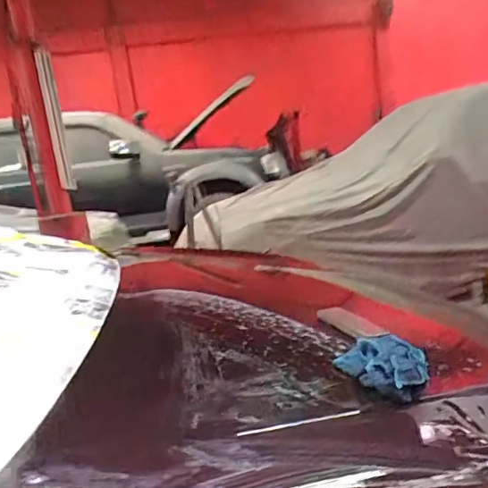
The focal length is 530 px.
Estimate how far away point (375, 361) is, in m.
0.64
